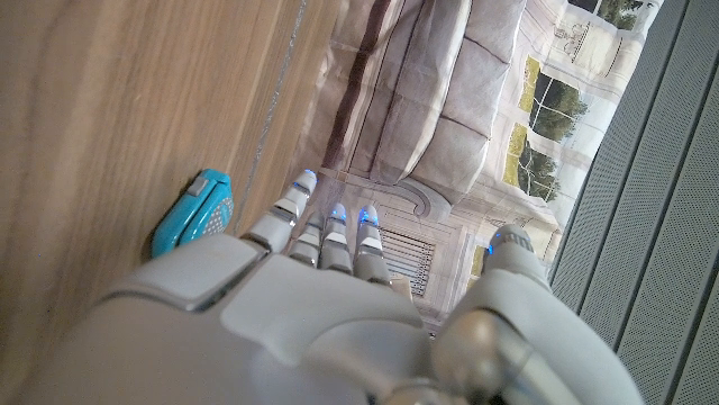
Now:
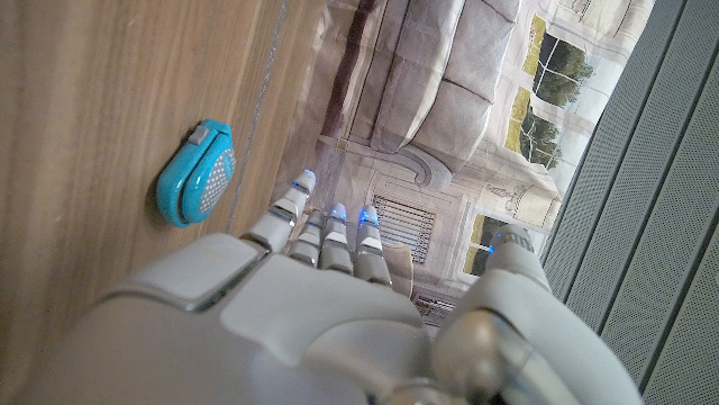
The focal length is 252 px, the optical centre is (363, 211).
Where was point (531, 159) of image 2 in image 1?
[530, 191]
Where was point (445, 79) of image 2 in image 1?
[443, 116]
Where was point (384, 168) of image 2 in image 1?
[384, 199]
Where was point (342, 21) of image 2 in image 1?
[344, 61]
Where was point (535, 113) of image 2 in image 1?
[532, 147]
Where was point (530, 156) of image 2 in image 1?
[529, 189]
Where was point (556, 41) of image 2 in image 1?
[550, 80]
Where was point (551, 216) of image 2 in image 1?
[551, 249]
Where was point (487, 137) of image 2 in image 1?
[484, 171]
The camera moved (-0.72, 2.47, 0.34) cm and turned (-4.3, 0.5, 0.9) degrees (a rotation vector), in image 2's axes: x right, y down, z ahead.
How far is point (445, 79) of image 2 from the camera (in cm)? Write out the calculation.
In image 1: (443, 116)
Lens distortion: small, but non-square pixels can throw off triangulation
Depth by eye ≈ 57.9 cm
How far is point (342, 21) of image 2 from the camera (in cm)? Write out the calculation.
In image 1: (344, 61)
Lens distortion: small, but non-square pixels can throw off triangulation
Depth by eye ≈ 58.3 cm
